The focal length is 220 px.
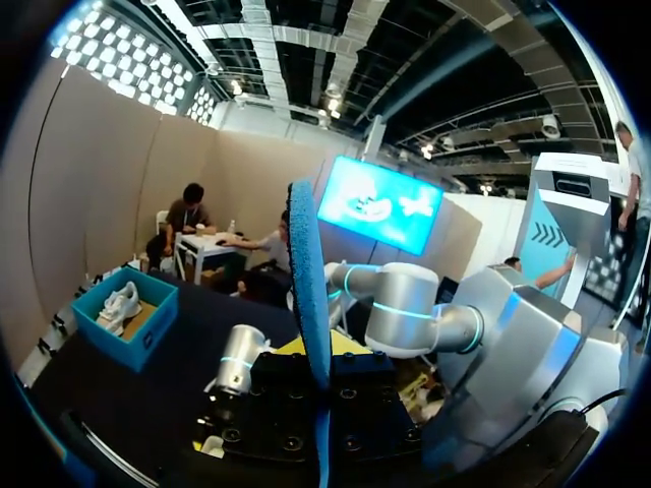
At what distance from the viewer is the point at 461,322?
39.4cm

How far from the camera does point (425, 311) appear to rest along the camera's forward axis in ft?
1.20

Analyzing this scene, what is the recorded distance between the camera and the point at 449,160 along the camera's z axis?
5825 mm

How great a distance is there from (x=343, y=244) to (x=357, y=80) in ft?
14.66

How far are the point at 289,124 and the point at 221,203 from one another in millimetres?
5253

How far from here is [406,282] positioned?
1.219 ft

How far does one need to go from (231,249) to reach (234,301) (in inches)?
39.49

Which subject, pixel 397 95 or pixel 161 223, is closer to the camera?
pixel 161 223

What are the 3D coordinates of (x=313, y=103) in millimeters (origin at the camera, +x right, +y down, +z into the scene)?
(-301, -4347, 5351)

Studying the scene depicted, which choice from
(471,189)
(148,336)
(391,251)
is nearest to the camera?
(148,336)

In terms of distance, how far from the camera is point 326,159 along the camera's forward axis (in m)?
2.13

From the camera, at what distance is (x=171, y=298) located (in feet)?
2.11

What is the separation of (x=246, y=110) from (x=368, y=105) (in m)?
3.95

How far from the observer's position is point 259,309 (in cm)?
104.3

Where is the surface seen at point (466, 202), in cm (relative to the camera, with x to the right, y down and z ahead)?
(237.1, -76.9, 296.0)

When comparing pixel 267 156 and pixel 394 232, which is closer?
pixel 394 232

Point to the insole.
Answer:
(307, 306)

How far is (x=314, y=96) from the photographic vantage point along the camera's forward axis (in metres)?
4.96
